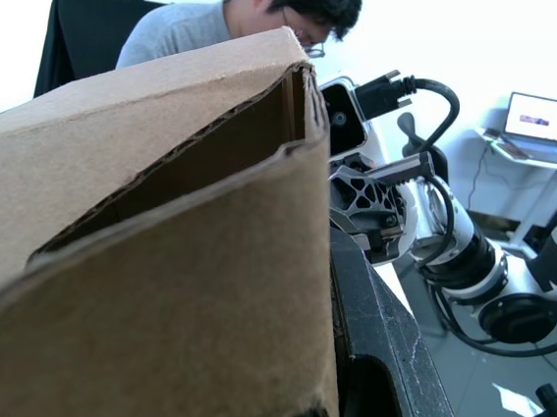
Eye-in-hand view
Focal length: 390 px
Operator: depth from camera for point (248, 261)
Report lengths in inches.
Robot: 2.7 in
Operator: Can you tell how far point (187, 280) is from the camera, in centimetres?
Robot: 6.7 cm
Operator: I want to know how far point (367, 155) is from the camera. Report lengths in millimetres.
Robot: 227 mm
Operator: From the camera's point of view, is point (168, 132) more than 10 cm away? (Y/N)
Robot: N
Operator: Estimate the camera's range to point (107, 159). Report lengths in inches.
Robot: 2.7 in
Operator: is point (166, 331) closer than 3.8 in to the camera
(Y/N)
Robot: Y
